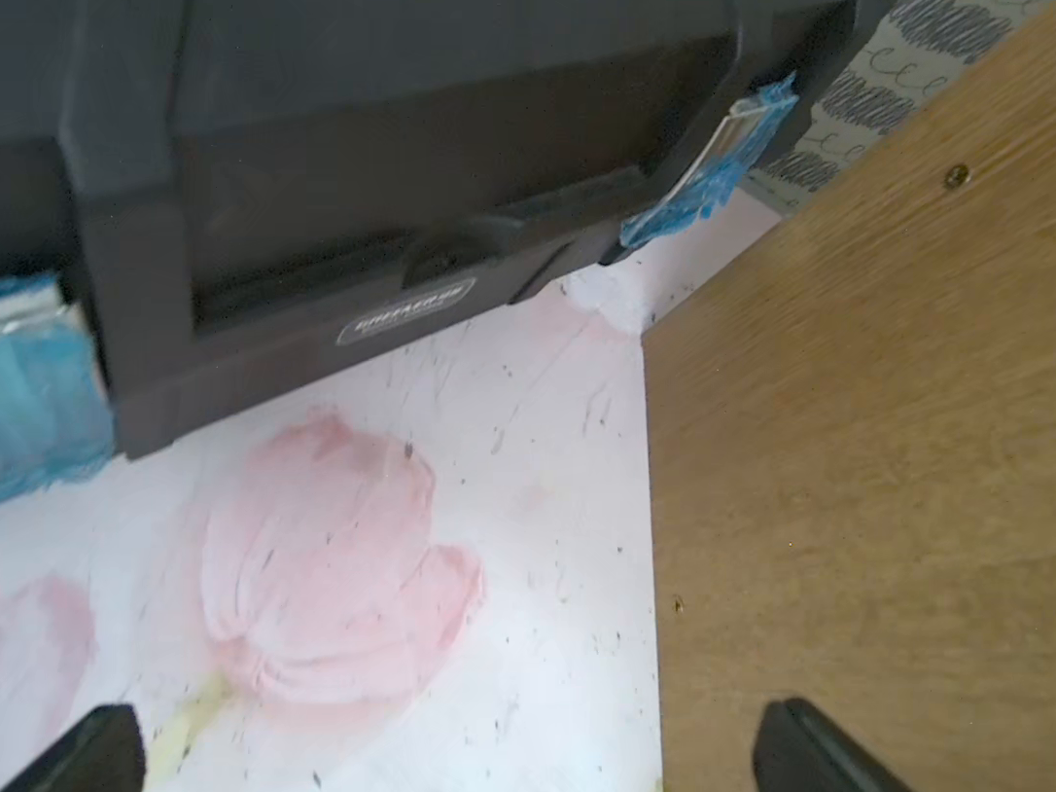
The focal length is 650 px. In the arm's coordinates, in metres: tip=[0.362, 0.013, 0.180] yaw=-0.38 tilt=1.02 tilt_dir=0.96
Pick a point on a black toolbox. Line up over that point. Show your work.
Black toolbox: pixel (336, 102)
Spot straight below the gripper: (292, 753)
Gap right in the image ≈ -0.027 m (measured parallel to the ground, though from here the point appears right of the landing spot)
Gap up in the image ≈ 0.105 m
Image right, in the arm's axes = (cos(yaw), sin(yaw)) = (cos(-0.38), sin(-0.38)) = (0.929, -0.371)
Image up, in the arm's axes = (-sin(yaw), cos(yaw)) = (0.371, 0.929)
Move = gap right × image right + gap up × image up = -0.027 × (0.929, -0.371) + 0.105 × (0.371, 0.929) = (0.014, 0.108) m
New position = tip + move = (0.362, 0.013) + (0.014, 0.108) = (0.376, 0.121) m
Distance to move = √(0.014² + 0.108²) = 0.109 m
Lined up already (within 0.02 m)? 0.109 ≥ 0.02, so no
